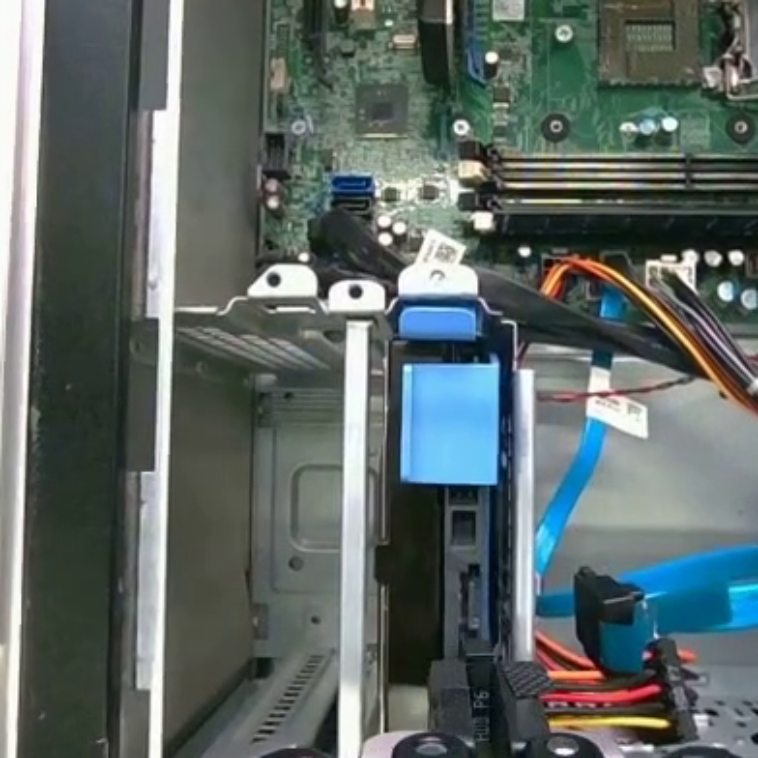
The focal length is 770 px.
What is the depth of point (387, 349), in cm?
17.4
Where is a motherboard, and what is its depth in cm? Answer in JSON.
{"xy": [513, 91], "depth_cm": 31.4}
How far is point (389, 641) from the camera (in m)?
0.17
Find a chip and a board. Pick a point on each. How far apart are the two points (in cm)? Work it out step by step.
Chip: at (646, 26), depth ≈ 31.3 cm
Board: at (540, 6), depth ≈ 31.5 cm
Offset in the image plane ≈ 4.4 cm
Depth offset = 31.5 - 31.3 = 0.2 cm
Distance = √(offset in the image plane² + depth offset²) = √(4.4² + 0.2²) = 4.4 cm
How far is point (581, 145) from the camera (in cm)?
31.2
